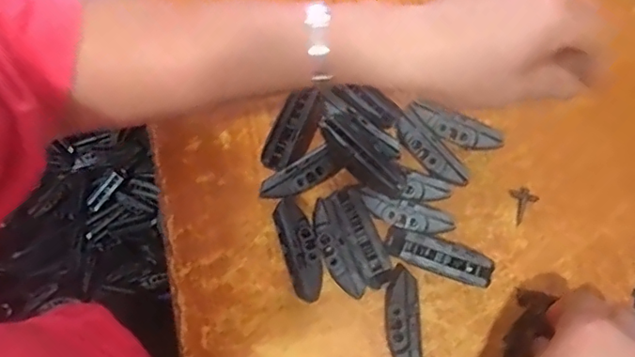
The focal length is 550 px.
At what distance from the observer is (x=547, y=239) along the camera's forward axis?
0.39 m

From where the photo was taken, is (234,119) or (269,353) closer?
(269,353)

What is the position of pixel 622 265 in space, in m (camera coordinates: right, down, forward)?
(0.218, 0.062, 0.392)

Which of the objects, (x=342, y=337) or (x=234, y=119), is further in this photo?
(x=234, y=119)

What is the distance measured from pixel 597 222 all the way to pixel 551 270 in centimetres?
5.1

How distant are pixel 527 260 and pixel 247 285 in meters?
0.20

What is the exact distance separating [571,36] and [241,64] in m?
0.18

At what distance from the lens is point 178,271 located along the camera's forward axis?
14.97 inches

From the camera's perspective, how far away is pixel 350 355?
1.213 ft

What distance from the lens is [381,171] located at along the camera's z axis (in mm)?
372

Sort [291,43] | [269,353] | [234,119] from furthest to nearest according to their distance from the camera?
[234,119] → [269,353] → [291,43]

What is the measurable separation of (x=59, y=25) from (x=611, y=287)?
39.0cm

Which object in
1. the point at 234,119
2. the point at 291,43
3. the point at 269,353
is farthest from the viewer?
the point at 234,119

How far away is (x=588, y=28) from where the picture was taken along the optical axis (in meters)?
0.30

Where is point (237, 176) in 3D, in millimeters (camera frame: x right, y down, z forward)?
(-59, -2, 399)

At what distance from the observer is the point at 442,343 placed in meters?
0.37

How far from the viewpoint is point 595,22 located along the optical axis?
29.6cm

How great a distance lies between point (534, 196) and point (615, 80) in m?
0.12

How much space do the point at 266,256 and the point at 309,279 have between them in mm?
38

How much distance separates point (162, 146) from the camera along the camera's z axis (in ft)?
1.32

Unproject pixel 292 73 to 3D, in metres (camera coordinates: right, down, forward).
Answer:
(-0.014, -0.057, 0.298)

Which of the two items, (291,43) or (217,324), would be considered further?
(217,324)

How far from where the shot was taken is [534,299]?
1.243 feet
